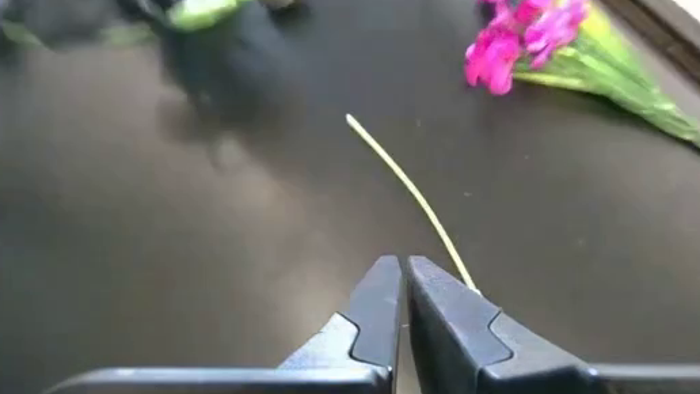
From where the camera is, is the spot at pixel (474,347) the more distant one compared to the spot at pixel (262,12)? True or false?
false
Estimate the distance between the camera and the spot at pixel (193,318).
353 mm
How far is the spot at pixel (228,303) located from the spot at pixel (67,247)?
164 mm
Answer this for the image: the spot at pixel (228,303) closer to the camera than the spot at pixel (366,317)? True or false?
false
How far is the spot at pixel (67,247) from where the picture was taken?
395 mm
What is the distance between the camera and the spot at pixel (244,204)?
373 mm
